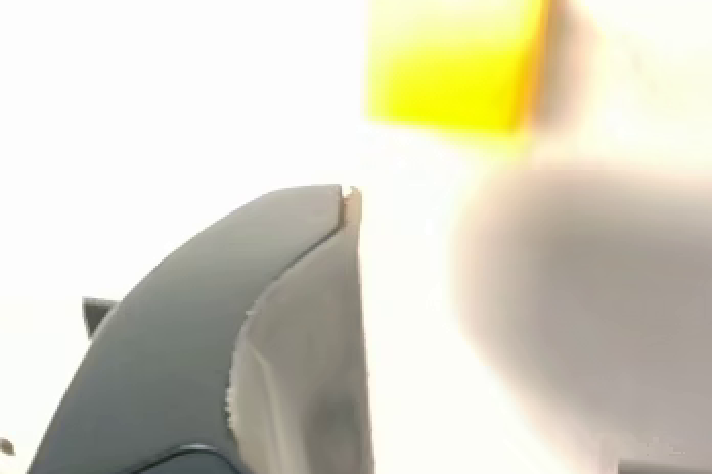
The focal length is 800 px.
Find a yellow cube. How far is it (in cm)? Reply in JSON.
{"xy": [457, 33], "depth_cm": 17.5}
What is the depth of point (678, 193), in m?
0.22
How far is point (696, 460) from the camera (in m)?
0.25
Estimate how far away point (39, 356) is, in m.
0.31
